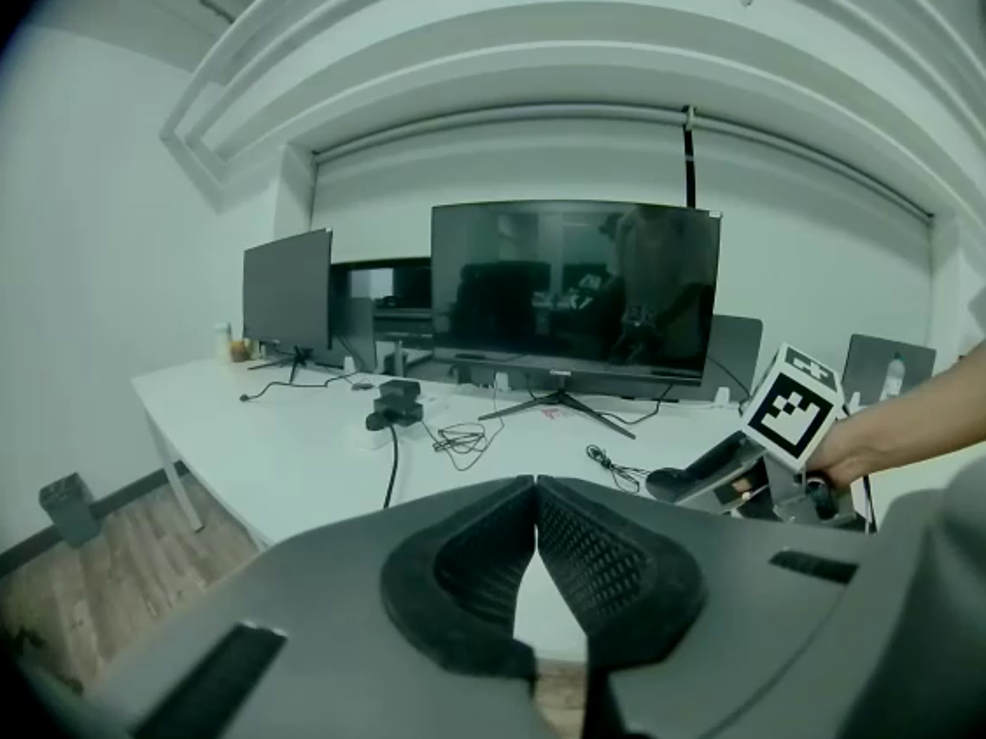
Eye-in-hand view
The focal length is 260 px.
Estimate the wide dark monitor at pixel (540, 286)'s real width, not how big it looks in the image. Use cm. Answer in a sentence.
The wide dark monitor at pixel (540, 286) is approximately 35.9 cm in width.
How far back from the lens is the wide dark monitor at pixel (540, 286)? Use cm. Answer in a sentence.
In this image, the depth of the wide dark monitor at pixel (540, 286) is roughly 54.1 cm.
